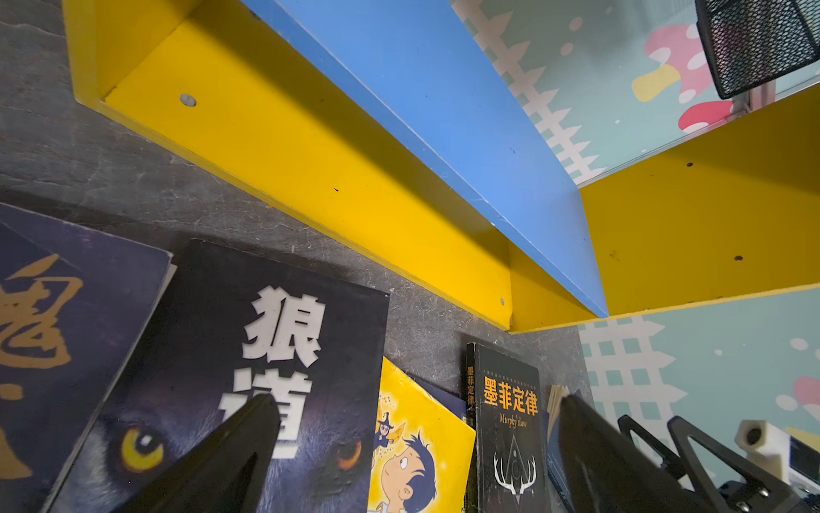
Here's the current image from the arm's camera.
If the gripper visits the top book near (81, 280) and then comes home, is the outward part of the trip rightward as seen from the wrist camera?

no

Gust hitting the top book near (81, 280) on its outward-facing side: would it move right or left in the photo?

right

